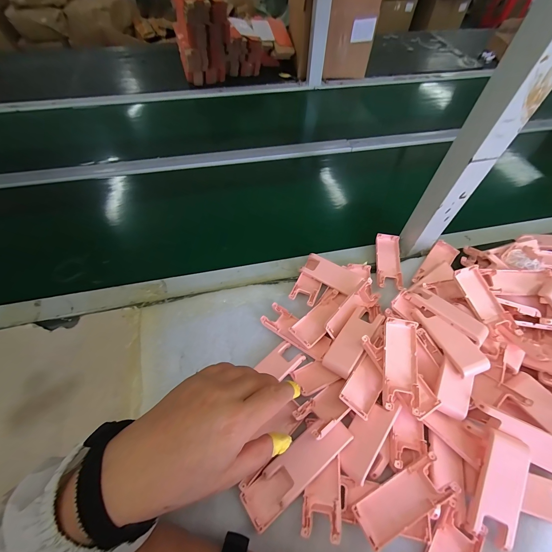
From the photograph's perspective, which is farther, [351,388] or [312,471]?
[351,388]

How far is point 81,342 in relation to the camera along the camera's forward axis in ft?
1.217

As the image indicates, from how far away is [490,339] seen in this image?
339 millimetres

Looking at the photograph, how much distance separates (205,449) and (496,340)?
368 millimetres

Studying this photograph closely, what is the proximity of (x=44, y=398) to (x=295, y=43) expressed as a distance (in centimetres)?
108.0

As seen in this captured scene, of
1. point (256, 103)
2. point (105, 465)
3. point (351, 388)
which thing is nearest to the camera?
point (105, 465)

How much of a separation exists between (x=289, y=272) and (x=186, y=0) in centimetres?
76.7

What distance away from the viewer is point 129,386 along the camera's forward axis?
0.346 meters

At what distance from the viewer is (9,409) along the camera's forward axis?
0.332m

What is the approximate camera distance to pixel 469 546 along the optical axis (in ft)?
0.830

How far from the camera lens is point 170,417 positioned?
18.3 centimetres

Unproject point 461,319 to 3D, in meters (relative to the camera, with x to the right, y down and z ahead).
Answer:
(0.245, 0.058, 0.343)

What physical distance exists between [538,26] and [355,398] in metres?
0.387

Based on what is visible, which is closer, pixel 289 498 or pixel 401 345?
pixel 289 498

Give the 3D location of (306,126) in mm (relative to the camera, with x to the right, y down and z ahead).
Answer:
(107, -516, 916)

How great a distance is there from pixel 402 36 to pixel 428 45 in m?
0.112

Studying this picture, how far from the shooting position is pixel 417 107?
2.990 ft

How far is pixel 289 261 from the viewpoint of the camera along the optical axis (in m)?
0.452

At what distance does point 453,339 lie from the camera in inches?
12.88

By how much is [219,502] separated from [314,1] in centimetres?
105.9

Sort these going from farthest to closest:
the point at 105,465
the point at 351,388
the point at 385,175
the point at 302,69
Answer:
the point at 385,175
the point at 302,69
the point at 351,388
the point at 105,465

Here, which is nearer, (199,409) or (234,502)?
(199,409)

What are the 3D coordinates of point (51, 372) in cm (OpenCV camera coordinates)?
(-29.7, 12.8, 35.0)
